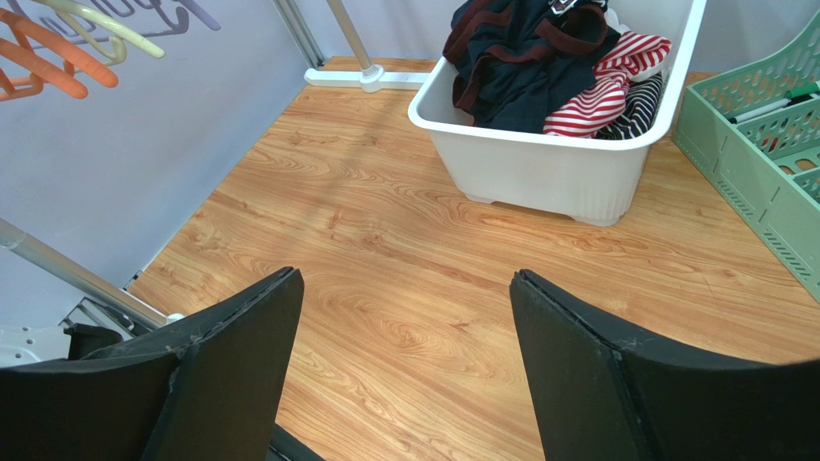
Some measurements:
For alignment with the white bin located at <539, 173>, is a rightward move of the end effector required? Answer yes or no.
Yes.

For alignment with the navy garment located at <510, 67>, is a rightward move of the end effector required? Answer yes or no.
Yes.

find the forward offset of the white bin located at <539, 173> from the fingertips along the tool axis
258 mm.

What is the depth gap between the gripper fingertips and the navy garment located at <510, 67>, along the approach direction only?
352 mm.

